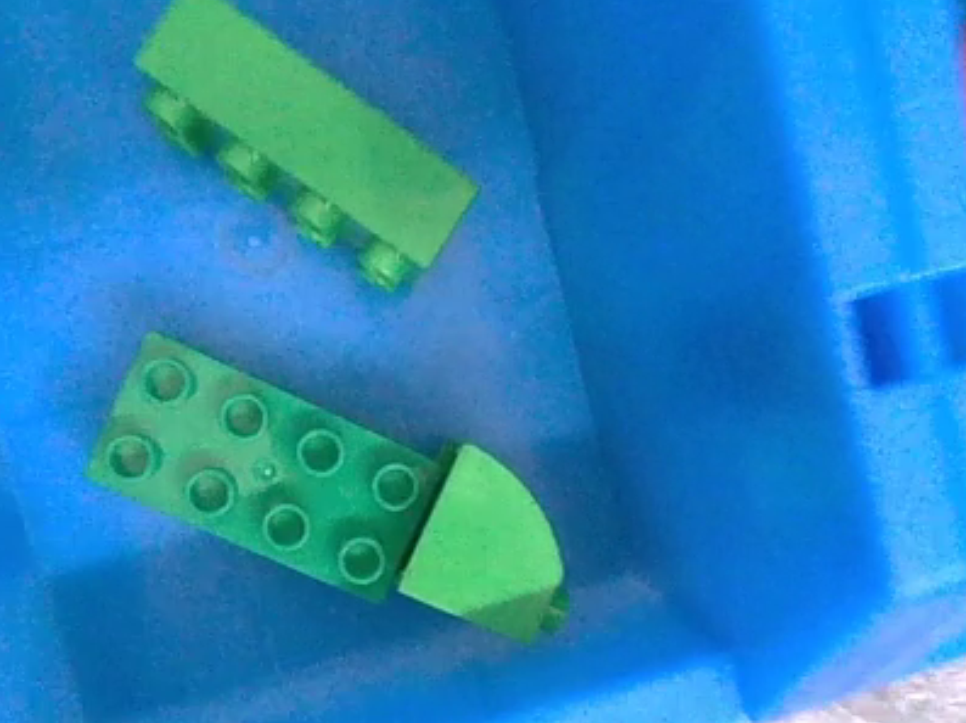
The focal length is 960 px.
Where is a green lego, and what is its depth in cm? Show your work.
Location: (237, 93)
Opposite edges: (152, 37), (442, 245)
Size in the image = sqrt((442 - 152)^2 + (245 - 37)^2) = 357 px
Actual size: about 6.3 cm
Distance from the camera = focal length * actual size / size in the image = 960 * 6.3 / 357 = 16.9 cm
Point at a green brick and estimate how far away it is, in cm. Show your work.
Location: (205, 441)
Opposite edges: (232, 542), (298, 398)
Size in the image = sqrt((298 - 232)^2 + (542 - 398)^2) = 158 px
Actual size: about 3.1 cm
Distance from the camera = focal length * actual size / size in the image = 960 * 3.1 / 158 = 18.8 cm
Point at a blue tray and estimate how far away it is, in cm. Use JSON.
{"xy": [711, 307], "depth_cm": 14.1}
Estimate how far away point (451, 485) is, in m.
0.18
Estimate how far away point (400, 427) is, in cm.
21.1
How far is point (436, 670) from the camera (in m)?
0.20
